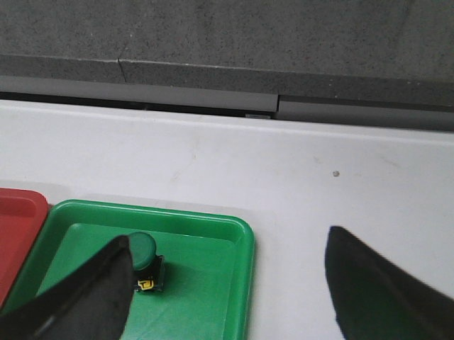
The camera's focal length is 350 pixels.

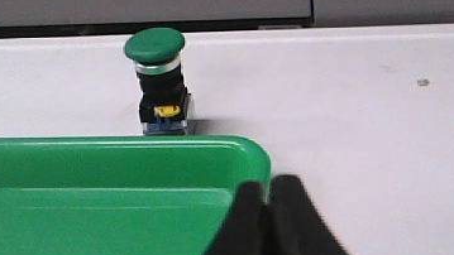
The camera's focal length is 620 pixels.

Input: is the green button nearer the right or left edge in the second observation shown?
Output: Left
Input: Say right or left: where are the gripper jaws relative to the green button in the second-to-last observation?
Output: Right
